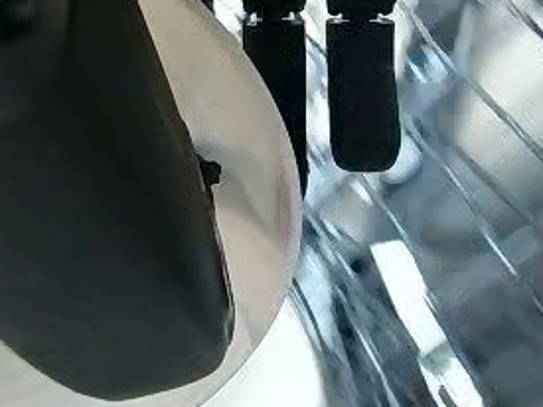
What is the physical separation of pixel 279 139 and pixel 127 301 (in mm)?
51

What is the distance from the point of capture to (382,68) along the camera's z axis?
151mm

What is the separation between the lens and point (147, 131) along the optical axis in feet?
0.222

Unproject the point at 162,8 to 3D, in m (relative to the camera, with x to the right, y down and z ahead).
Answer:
(-0.018, -0.032, 0.095)

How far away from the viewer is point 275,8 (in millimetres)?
146

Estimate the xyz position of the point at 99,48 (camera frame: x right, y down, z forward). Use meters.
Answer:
(-0.017, -0.016, 0.057)

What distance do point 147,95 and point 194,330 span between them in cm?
4.2

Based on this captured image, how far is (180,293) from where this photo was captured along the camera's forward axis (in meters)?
0.085

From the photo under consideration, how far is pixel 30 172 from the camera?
0.059 meters

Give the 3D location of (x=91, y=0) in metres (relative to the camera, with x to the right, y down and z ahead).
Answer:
(-0.018, -0.020, 0.056)

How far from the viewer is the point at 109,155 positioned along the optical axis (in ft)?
0.207

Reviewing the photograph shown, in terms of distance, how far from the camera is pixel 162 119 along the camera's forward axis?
7.2 cm

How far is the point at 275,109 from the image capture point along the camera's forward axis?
0.112 metres

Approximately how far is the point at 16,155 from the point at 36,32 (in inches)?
0.51

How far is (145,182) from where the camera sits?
0.229ft
